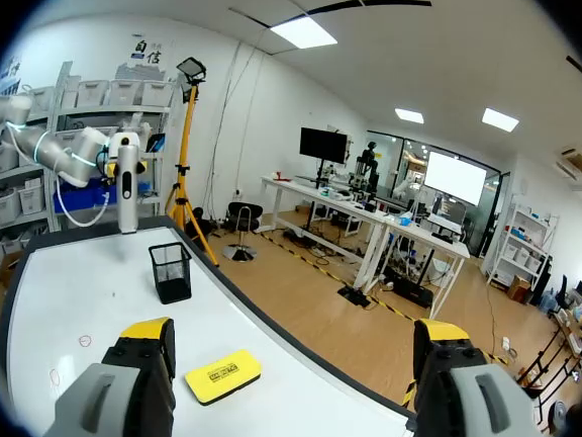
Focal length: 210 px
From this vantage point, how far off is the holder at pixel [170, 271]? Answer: About 35 centimetres.
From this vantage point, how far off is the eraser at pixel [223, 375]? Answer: About 22 centimetres.
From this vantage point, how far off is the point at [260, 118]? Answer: About 295 centimetres.
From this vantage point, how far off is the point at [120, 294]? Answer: About 33 centimetres.
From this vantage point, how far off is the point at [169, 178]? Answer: About 218 centimetres.
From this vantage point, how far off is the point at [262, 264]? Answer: About 209 centimetres.
